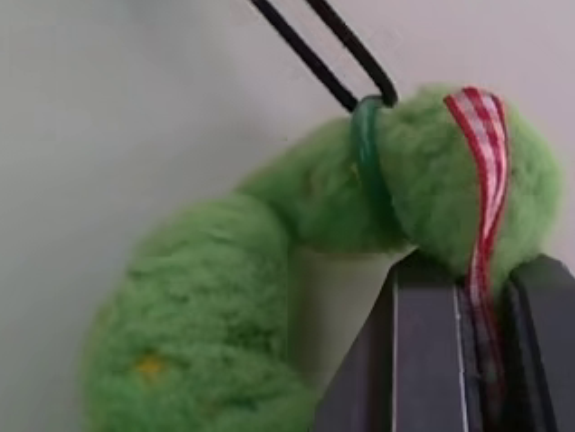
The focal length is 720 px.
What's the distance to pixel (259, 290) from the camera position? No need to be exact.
Approx. 4 in
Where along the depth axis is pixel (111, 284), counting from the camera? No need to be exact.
Approx. 4 in
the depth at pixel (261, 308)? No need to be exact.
Approx. 4 in
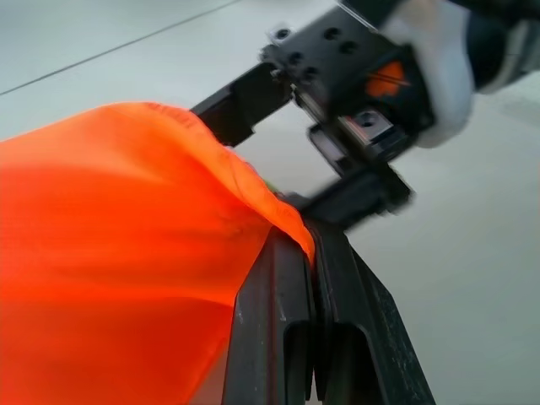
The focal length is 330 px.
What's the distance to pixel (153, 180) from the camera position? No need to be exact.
Approx. 5 in
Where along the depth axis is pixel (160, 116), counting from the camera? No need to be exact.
Approx. 4 in
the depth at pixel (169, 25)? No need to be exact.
Approx. 14 in
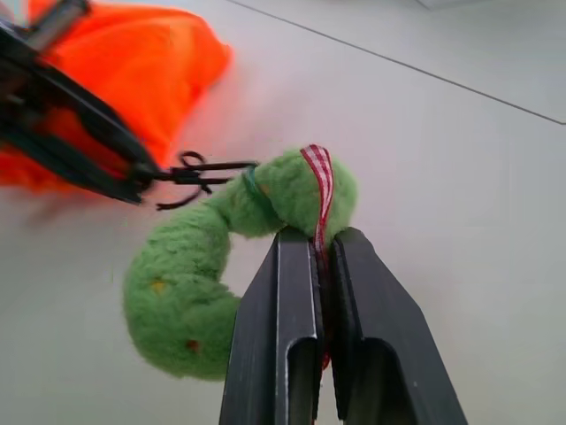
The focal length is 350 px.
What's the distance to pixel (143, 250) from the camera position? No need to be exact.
Approx. 4 in
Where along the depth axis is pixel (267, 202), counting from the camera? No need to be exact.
Approx. 4 in
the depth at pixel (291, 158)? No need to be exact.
Approx. 4 in
